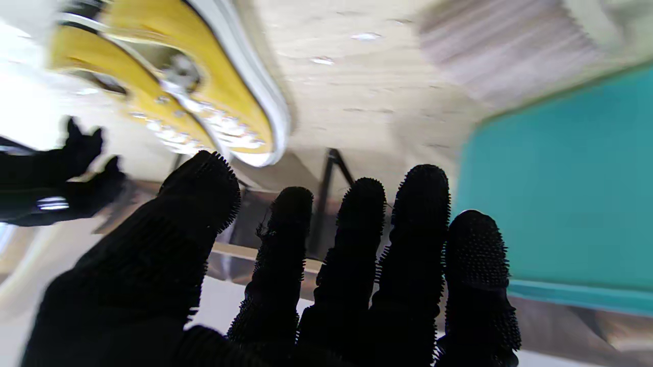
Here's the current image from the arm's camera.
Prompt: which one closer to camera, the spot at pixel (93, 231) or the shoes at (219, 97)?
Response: shoes at (219, 97)

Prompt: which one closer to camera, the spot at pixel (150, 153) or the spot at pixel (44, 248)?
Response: spot at pixel (150, 153)

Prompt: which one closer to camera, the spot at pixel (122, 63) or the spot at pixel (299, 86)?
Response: spot at pixel (122, 63)

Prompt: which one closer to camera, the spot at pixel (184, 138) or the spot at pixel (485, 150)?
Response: spot at pixel (485, 150)

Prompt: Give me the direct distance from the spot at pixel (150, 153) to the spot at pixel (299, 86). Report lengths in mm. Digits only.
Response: 460

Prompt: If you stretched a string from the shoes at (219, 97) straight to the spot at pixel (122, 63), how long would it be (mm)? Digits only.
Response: 80

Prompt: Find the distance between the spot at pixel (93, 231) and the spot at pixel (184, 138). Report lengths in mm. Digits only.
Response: 636

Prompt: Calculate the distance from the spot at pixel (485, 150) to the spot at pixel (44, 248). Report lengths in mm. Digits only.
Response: 1032

